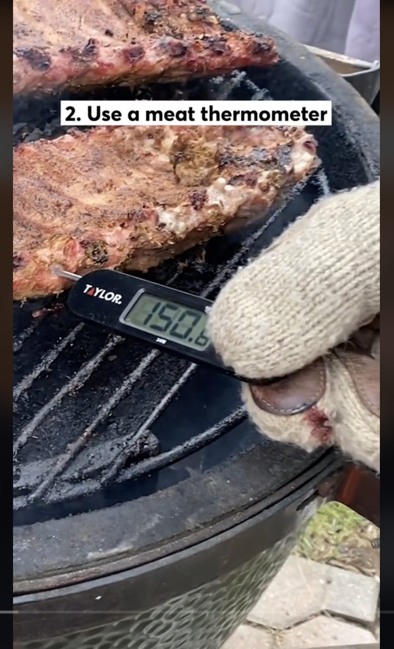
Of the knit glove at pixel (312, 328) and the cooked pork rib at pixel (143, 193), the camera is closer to the knit glove.
